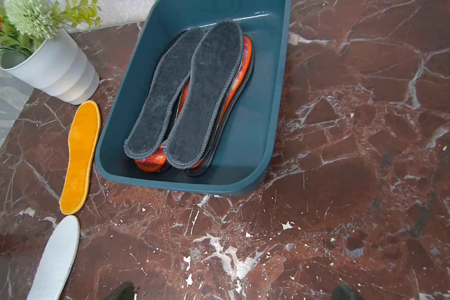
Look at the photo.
**Someone wants to drag the marble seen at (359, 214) to the dark grey felt insole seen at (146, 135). Do they drag it right or left in the picture?
a. left b. right**
a.

**Which direction in the image, down or up, should the marble be moved toward the dark grey felt insole?
a. down b. up**
b.

**Hey, if I nudge the gripper 2 in forward, are the fingertips going to end up short of the marble?
a. Yes b. No**
a.

